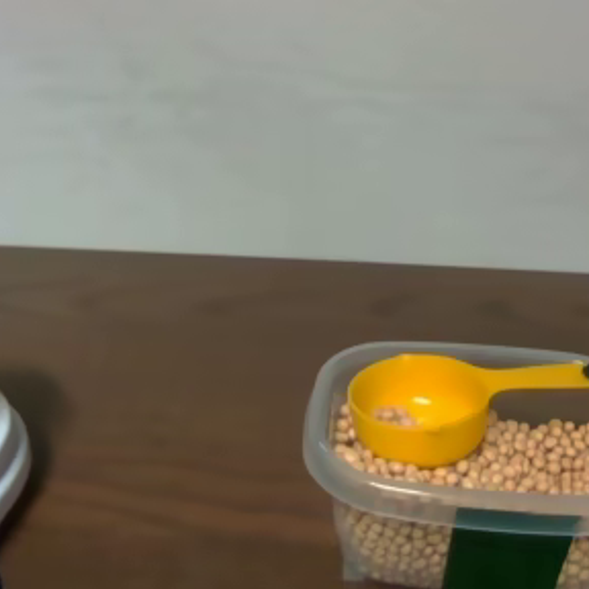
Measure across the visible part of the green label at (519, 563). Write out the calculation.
True size ≈ 4.8 cm
Endpoints: (451, 546), (560, 574)
Apparent size = √((560 - 451)² + (574 - 546)²) = 113 px
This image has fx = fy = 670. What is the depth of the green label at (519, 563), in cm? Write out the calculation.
Distance from the camera = focal length · true size / apparent size = 670 · 4.8 / 113 = 28.5 cm
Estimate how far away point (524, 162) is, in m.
0.552
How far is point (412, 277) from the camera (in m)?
0.585
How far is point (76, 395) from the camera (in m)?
0.424
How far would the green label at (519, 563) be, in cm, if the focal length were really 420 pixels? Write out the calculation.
Distance from the camera = focal length · true size / apparent size = 420 · 4.8 / 113 = 17.8 cm
